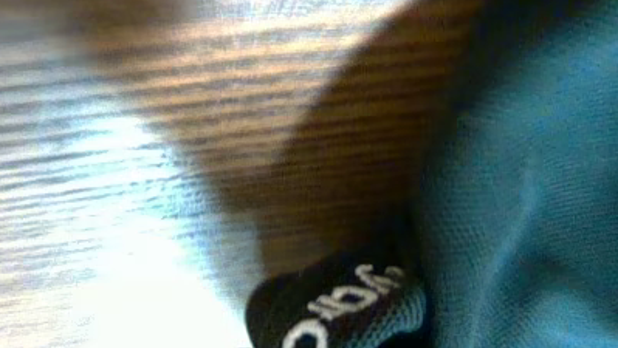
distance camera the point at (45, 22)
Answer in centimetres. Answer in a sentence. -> The point at (45, 22) is at a depth of 7.1 centimeters.
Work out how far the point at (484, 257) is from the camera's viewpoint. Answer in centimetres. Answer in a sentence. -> Seen from the camera, the point at (484, 257) lies at a depth of 9.9 centimeters.
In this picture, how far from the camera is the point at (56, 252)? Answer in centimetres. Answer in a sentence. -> The estimated depth of the point at (56, 252) from the camera is 10.0 centimeters.
